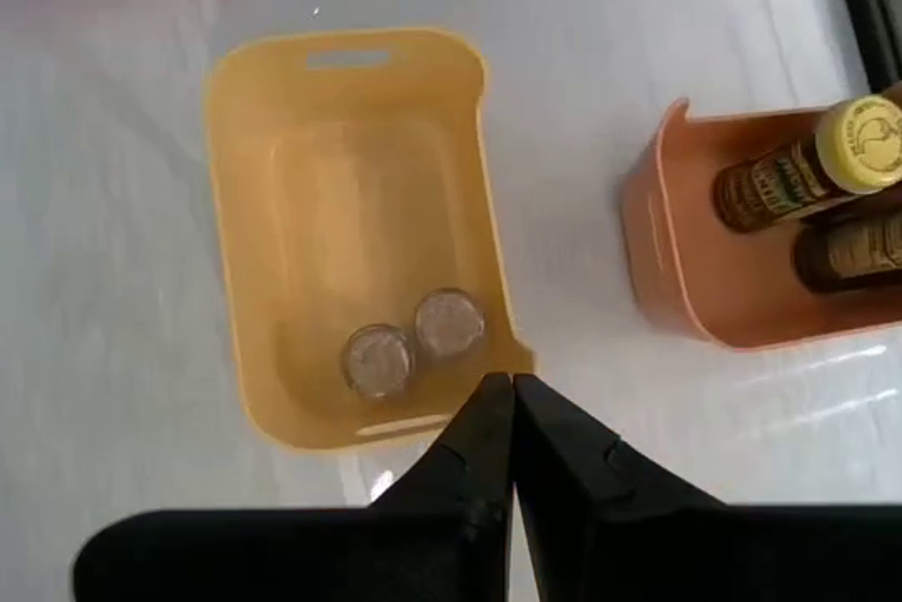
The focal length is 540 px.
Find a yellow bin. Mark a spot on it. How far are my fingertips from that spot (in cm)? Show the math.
Where the fingertips would meet: at (516, 394), depth ≈ 10.9 cm
Yellow bin: at (351, 199), depth ≈ 34.2 cm
Ahead = object depth - fingertip depth = 34.2 - 10.9 = 23.3 cm
Right of the fingertips ≈ -8.2 cm
Down from the fingertips ≈ -8.3 cm
Straight-line distance = √(ahead² + right² + down²) = √(23.3² + (-8.2)² + (-8.3)²) = 26.1 cm
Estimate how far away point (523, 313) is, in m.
0.354
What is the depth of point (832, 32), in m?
0.410
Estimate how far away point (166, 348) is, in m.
0.321
